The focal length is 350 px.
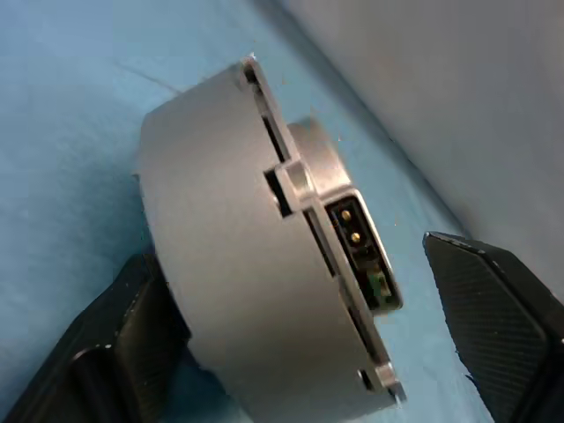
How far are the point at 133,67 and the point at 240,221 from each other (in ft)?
0.332

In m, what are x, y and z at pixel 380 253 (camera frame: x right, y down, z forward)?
(0.026, 0.010, 0.093)

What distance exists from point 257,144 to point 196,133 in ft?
0.053

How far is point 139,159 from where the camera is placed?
0.266ft

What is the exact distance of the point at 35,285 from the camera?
0.077m

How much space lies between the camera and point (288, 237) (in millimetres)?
67

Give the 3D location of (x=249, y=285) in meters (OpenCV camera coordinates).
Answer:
(-0.006, 0.013, 0.067)

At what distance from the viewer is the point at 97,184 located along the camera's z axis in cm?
10.0

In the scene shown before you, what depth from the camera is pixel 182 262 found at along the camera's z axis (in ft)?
0.223

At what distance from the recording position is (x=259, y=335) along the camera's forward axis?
0.221ft

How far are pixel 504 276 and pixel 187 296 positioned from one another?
0.063 m

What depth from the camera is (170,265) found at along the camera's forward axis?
0.223 ft

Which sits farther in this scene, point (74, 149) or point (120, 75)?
point (120, 75)

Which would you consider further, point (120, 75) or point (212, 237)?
point (120, 75)

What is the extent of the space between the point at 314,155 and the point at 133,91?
81mm

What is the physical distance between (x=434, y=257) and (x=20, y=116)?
120mm

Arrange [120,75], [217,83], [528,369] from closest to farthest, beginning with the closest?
[528,369]
[217,83]
[120,75]

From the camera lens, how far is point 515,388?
0.213ft

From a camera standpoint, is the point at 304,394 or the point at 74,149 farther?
the point at 74,149

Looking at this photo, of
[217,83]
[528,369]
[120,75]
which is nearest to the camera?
[528,369]

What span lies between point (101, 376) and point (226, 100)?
62 mm

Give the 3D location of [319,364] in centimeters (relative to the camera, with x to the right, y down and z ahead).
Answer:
(0.8, 3.1, 7.2)

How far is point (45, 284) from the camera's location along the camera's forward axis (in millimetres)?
78
